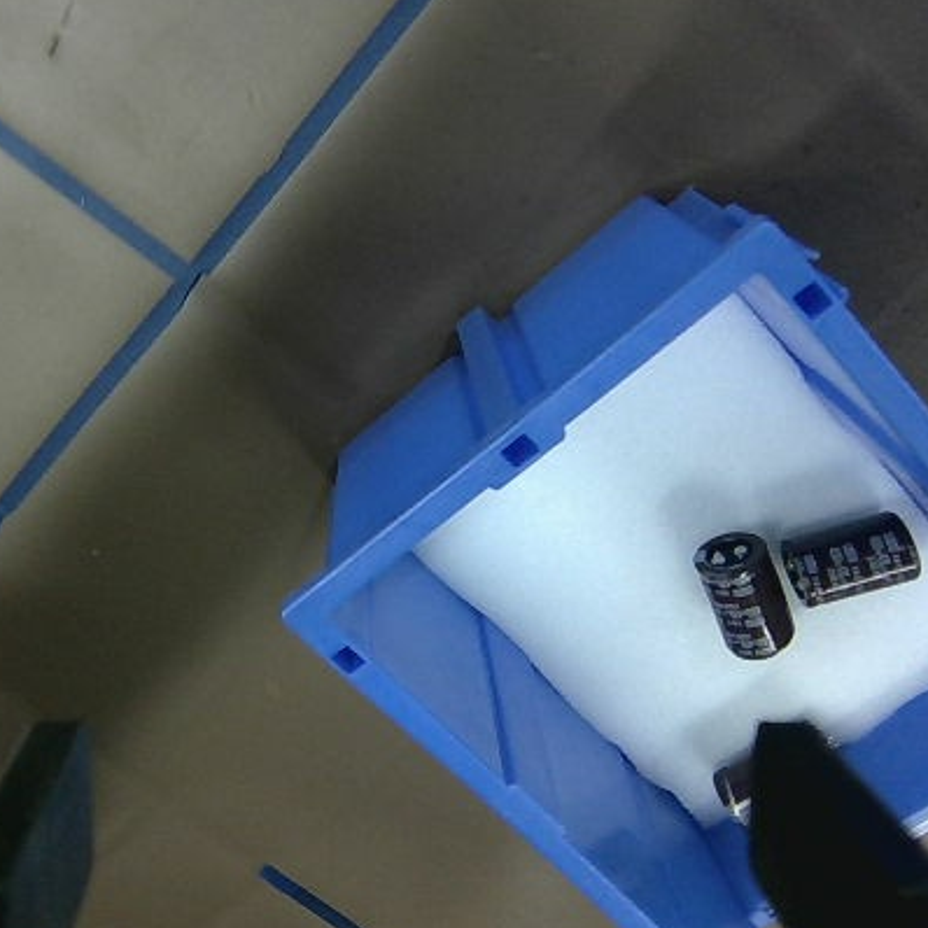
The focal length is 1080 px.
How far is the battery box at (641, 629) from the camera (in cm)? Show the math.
True size ≈ 19.7 cm
Edges: (457, 774), (927, 406)
Size in the image = √((927 - 457)² + (774 - 406)²) = 597 px
Depth = focal length × true size / size in the image = 1080 × 19.7 / 597 = 35.6 cm
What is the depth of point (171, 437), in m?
0.496
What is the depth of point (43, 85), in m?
0.443
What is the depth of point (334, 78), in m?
0.436
